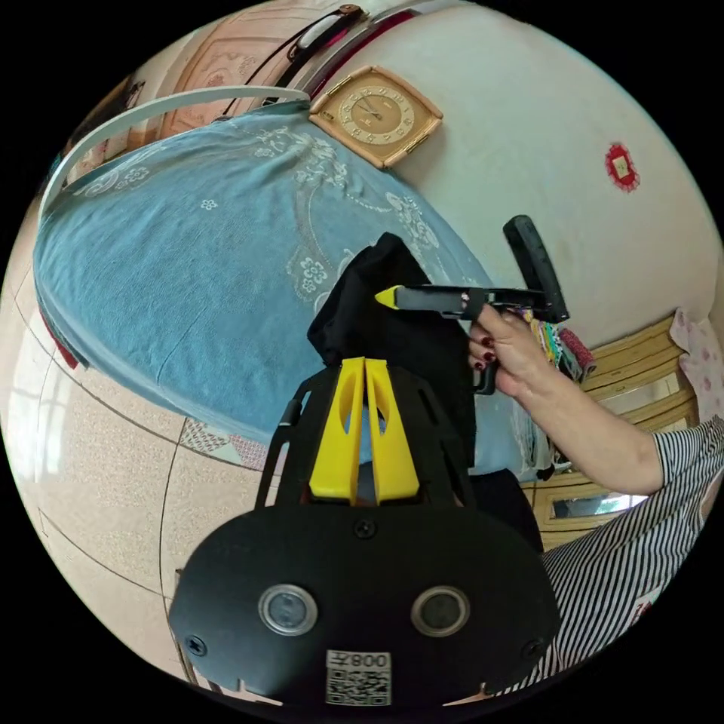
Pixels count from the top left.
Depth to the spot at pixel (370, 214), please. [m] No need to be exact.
~0.59 meters.
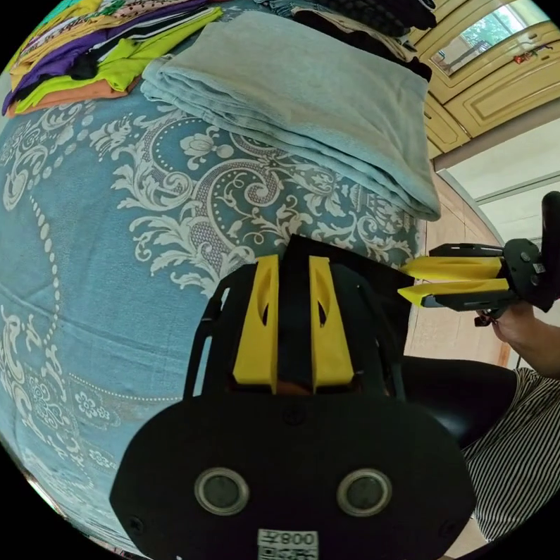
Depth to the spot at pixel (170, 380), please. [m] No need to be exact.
~0.25 meters.
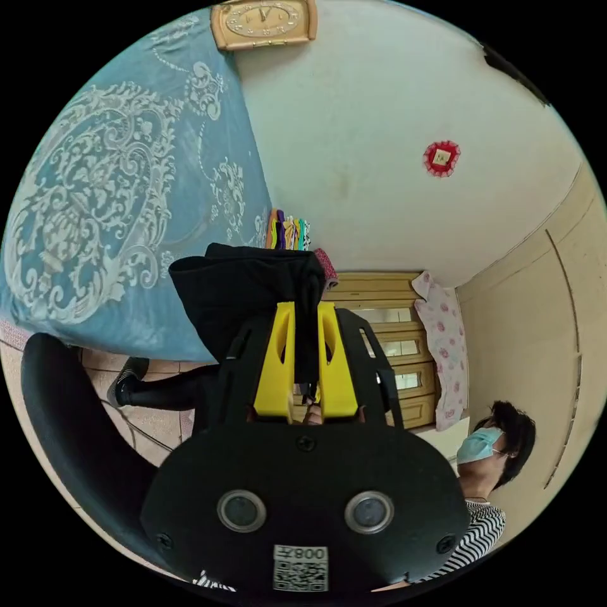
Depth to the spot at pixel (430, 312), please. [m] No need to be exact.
~2.68 meters.
